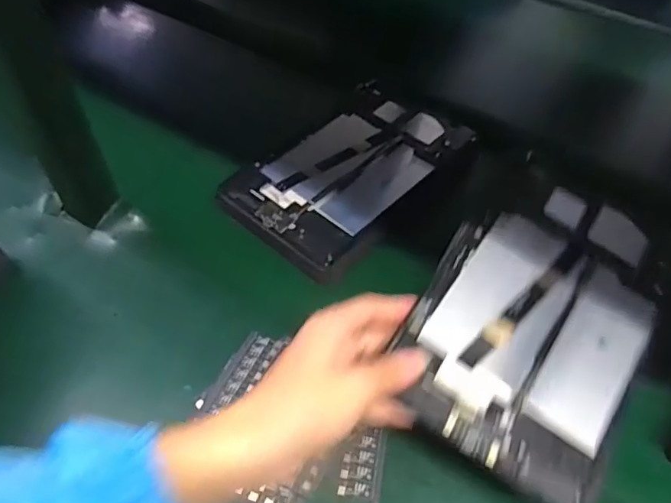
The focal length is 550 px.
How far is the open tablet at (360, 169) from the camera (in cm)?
56.6
